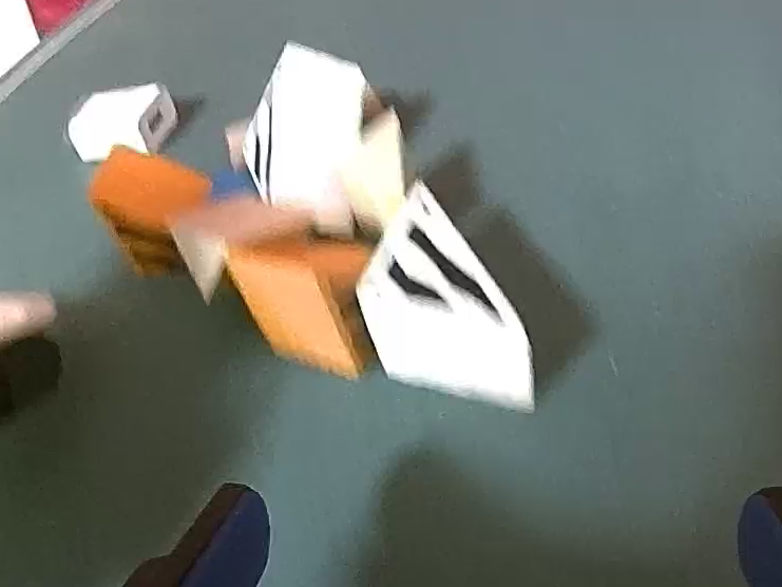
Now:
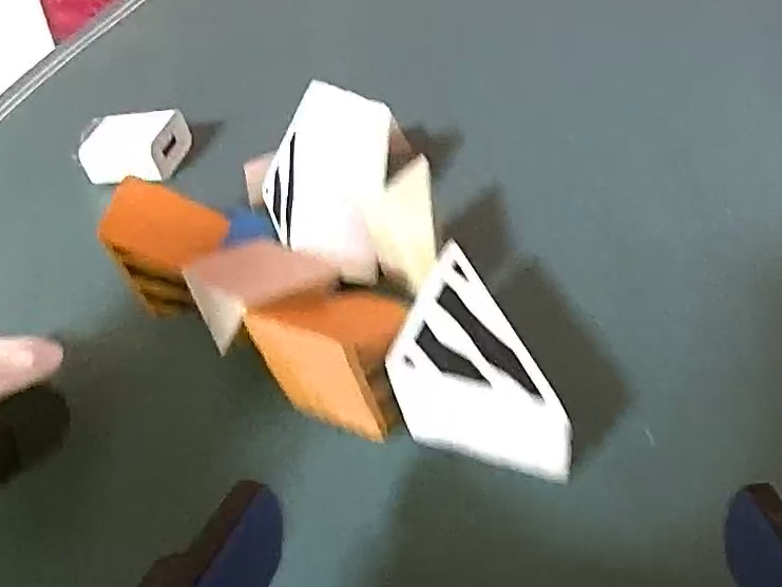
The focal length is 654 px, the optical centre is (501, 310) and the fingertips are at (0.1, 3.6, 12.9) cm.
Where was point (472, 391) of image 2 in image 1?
[439, 317]
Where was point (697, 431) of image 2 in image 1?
[665, 367]
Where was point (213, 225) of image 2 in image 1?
[197, 184]
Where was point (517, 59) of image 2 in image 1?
[488, 30]
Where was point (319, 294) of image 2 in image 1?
[296, 237]
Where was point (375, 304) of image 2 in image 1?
[350, 251]
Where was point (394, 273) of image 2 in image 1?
[368, 223]
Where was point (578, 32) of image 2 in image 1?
[548, 3]
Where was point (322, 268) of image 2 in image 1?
[299, 214]
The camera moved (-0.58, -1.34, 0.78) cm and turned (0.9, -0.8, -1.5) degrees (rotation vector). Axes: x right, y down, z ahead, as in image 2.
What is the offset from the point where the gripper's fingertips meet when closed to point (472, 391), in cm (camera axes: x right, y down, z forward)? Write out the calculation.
Match in image 1: (439, 317)
Lens distortion: small
Corrected for the turn = (439, 317) rotated by (-0.9, 0.8, 1.5) degrees = (448, 326)
Disparity in y = 326 - 391 = -65 px
Pixels from centre = 326 - 310 = 16 px
Depth = (focal length × move down - pixels from centre × move ahead) / disparity = (654 × (-1.34) - 16 × 0.78) / (-65) = (-876.36 - 12.48) / (-65) = -888.84 / (-65) = 13.7 cm
Right of the camera = (x - centre x) × depth / focal length = (472 - 501) × 13.7 / 654 = -0.6 cm
Down from the camera = (y - centre y) × depth / focal length = (391 - 310) × 13.7 / 654 = 1.7 cm
From the fingertips = (right, down, depth) - fingertips = (-0.6, 1.7, 13.7) - (0.1, 3.6, 12.9) = (-0.7, -1.9, 0.8) cm
Between the fingers? maybe
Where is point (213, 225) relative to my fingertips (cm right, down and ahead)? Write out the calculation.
Match in image 1: (197, 184)
Lens distortion: too large to triangulate
Depth ≈ 19.4 cm
Right of the camera ≈ -9.2 cm
Down from the camera ≈ -2.7 cm
From the fingertips = (right, down, depth) - fingertips = (-9.2, -2.7, 19.4) - (0.1, 3.6, 12.9) = (-9.3, -6.3, 6.5) cm
Between the fingers? no
